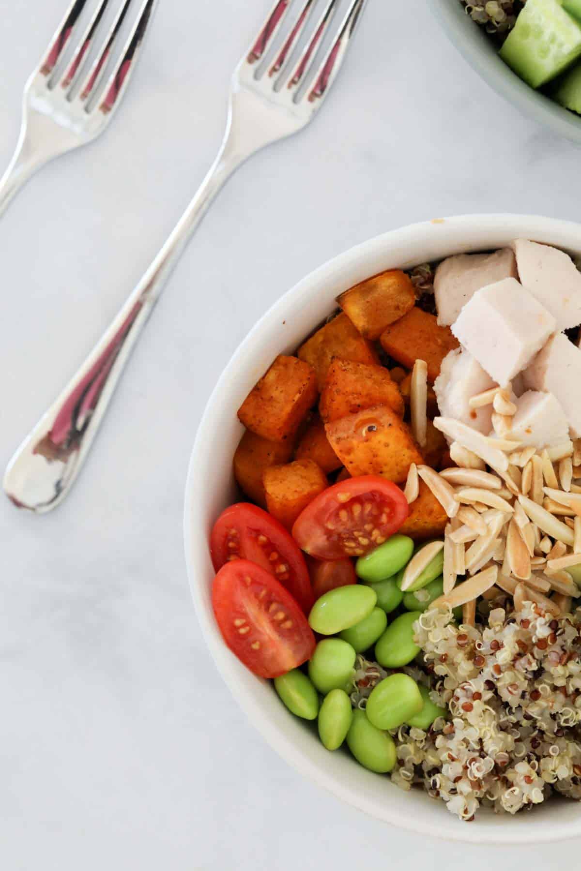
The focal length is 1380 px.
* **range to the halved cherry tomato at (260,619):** 34 centimeters.
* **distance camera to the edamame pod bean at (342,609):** 35 centimeters.
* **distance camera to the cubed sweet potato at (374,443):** 34 centimeters.
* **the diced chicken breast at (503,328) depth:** 34 centimeters.
